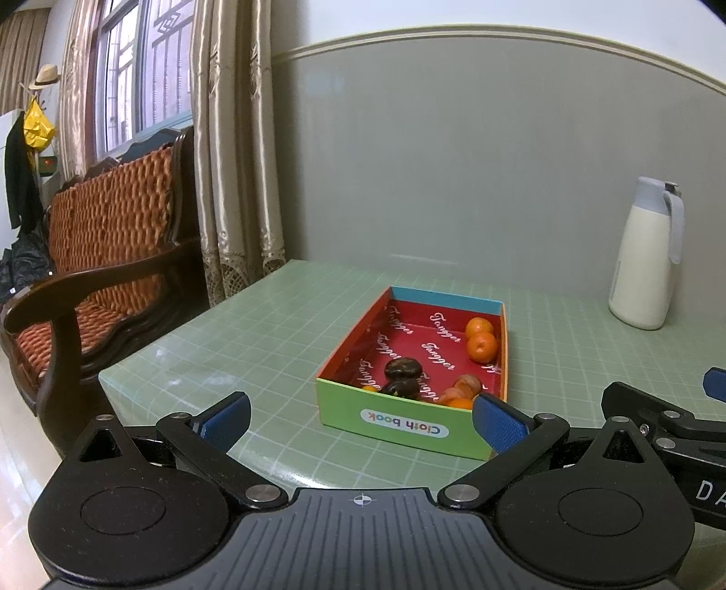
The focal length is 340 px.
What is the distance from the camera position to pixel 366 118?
657mm

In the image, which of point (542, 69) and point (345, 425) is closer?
point (345, 425)

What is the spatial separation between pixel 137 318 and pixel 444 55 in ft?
3.06

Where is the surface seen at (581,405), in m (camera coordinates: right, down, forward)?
(0.248, 0.104, 0.318)

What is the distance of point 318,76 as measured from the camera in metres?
0.65

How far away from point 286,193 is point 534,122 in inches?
23.70

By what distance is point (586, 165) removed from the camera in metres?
0.51

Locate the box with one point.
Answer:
[409, 427]

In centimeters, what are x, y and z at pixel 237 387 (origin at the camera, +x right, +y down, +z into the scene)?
(-14.2, 8.4, 36.3)

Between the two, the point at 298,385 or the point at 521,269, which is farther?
the point at 521,269

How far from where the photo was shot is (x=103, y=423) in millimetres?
73

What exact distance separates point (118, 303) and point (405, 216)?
960mm

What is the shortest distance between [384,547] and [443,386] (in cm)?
33.3

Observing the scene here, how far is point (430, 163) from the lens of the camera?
0.64 meters

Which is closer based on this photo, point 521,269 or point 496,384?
point 496,384

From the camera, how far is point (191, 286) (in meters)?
0.81

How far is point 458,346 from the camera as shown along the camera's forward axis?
44.2cm

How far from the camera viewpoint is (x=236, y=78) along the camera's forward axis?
611 mm
